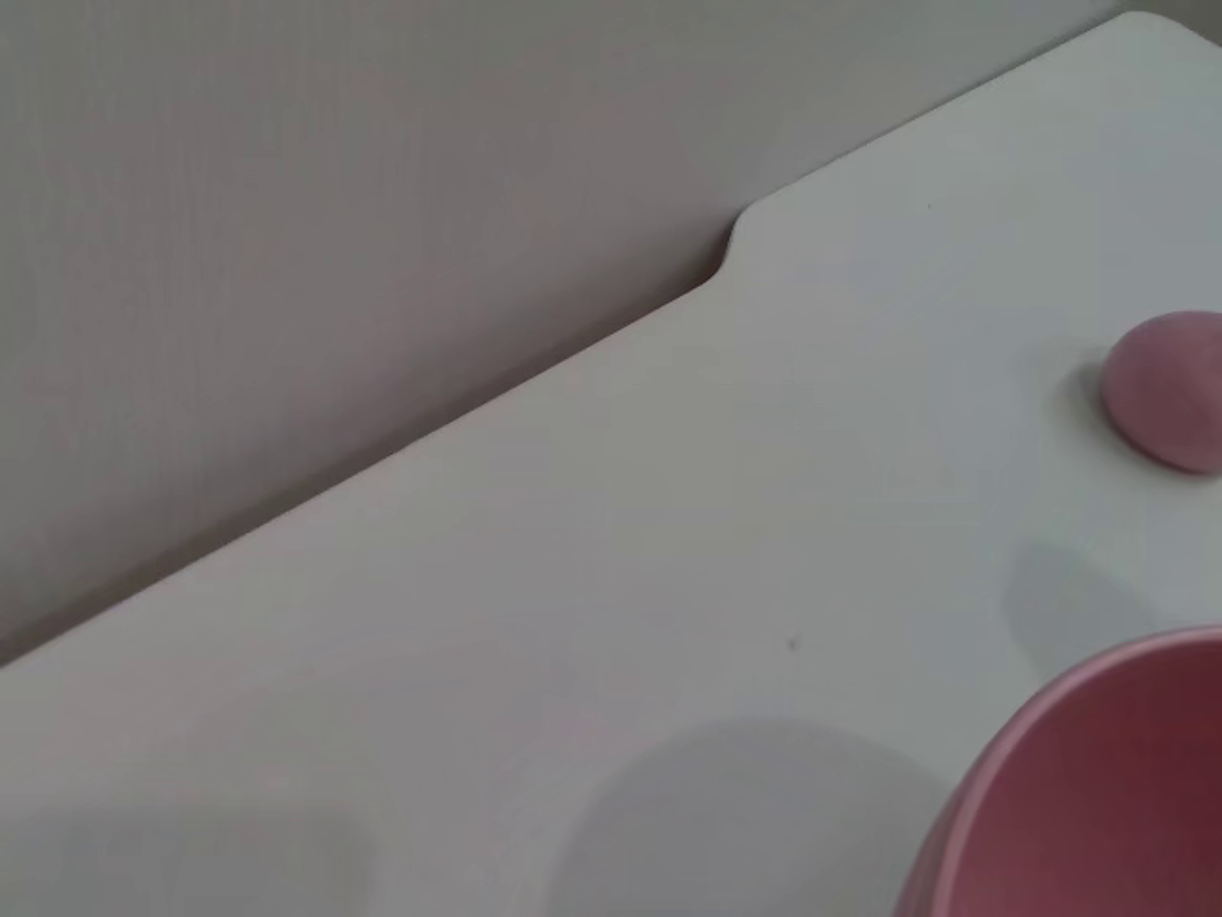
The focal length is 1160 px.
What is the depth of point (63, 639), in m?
0.332
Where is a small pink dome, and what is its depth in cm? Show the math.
Pixel: (1169, 386)
Endpoints: (1158, 316), (1158, 463)
Apparent size = 463 − 316 = 147 px
Actual size ≈ 5.7 cm
Distance from the camera = focal length × actual size / apparent size = 1160 × 5.7 / 147 = 45.0 cm
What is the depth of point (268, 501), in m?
0.400
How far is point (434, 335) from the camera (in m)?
0.408
